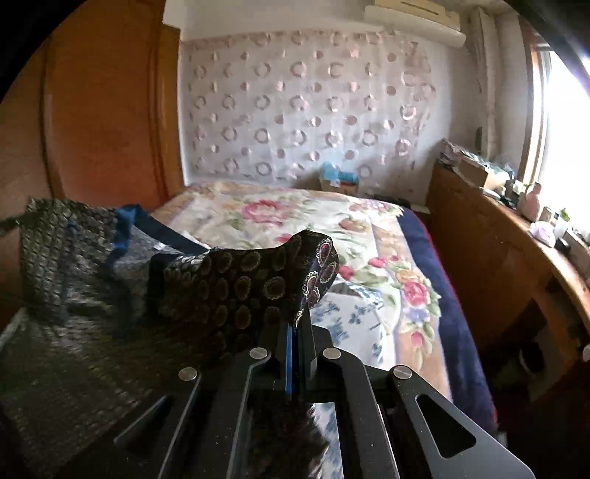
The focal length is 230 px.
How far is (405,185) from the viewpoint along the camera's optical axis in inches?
73.14

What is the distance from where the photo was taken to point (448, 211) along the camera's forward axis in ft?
4.881

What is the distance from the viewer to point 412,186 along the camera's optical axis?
185.0 cm

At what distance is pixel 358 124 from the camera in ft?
5.480

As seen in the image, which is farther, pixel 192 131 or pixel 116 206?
pixel 192 131

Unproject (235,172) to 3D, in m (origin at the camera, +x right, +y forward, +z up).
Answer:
(-0.535, 2.080, 0.773)

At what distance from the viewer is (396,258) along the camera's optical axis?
0.928 meters

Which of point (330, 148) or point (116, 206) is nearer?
point (116, 206)

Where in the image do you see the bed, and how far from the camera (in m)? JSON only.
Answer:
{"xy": [368, 235], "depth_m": 1.061}

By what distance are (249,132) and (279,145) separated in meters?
0.299

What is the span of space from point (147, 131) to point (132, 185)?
31.7 cm

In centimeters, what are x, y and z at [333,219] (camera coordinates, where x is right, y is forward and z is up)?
(21.0, 117.9, 17.9)

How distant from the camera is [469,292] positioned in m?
1.141

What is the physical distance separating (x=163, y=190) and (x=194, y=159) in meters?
1.005

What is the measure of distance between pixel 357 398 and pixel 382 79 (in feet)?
6.868

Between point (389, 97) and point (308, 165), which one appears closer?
point (389, 97)

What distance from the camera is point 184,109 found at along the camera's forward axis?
5.847ft

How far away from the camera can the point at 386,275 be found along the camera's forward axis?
32.63 inches
